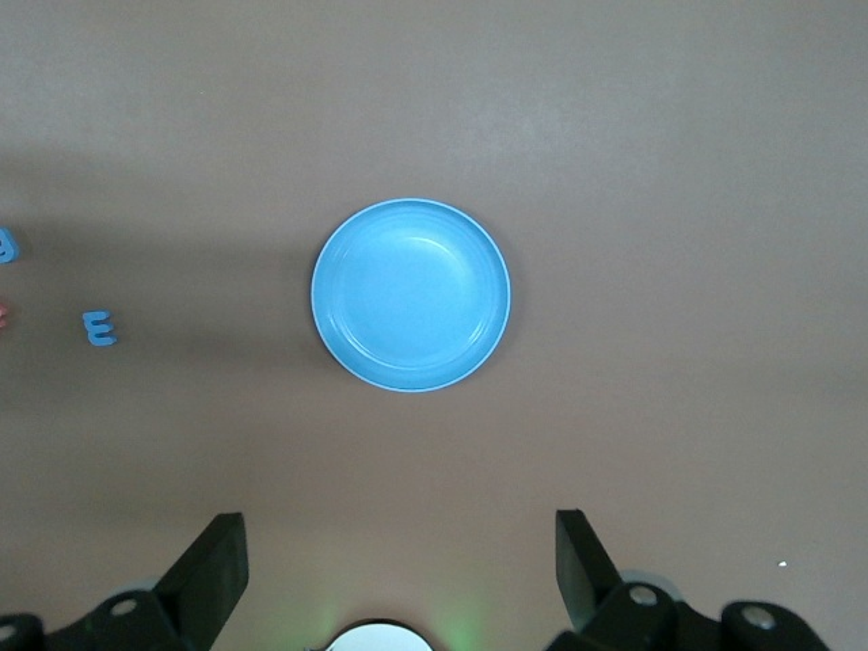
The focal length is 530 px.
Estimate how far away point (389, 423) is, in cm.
58.1
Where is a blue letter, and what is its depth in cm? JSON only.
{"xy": [98, 331], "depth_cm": 54.0}
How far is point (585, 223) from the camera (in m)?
0.528
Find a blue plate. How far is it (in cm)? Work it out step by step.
Position in the image: (411, 278)
Edges: (312, 294), (509, 294)
Span in the image = 509 − 312 = 197 px
Real span ≈ 19.5 cm
Distance = focal length × real span / span in the image = 530 × 19.5 / 197 = 52.5 cm
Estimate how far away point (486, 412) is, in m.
0.581
